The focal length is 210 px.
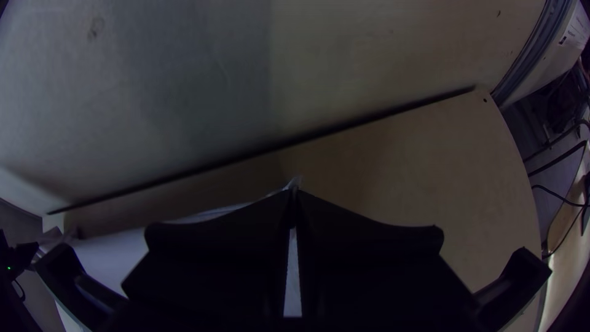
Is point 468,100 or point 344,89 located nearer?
point 344,89

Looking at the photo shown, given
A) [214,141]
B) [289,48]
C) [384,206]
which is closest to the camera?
[289,48]

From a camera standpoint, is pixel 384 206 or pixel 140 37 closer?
pixel 140 37

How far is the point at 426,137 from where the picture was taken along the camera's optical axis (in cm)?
19.6

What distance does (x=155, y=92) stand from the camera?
0.423ft

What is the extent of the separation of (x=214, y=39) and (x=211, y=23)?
0.01 meters

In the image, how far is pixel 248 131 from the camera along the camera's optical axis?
0.658 ft

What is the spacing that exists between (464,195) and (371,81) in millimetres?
157

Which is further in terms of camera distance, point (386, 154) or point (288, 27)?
point (386, 154)

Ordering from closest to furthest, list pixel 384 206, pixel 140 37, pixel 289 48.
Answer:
pixel 140 37, pixel 289 48, pixel 384 206

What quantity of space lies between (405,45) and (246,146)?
0.601 ft

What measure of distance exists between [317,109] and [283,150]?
0.182ft

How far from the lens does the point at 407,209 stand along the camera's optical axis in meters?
0.17

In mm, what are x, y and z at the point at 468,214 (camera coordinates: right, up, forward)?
(181, -78, 154)

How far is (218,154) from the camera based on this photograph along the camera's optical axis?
0.23 meters

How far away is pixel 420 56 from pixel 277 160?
0.17 meters

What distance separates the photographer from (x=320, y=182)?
197 millimetres

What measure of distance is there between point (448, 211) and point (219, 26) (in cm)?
24.7

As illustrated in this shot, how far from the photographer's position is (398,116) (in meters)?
0.21

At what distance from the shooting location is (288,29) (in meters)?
0.12

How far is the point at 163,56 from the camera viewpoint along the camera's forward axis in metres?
0.11

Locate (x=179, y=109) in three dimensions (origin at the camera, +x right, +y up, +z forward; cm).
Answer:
(-9.2, 2.4, 15.1)

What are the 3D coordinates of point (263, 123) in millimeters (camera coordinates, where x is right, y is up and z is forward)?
(-29, 16, 196)
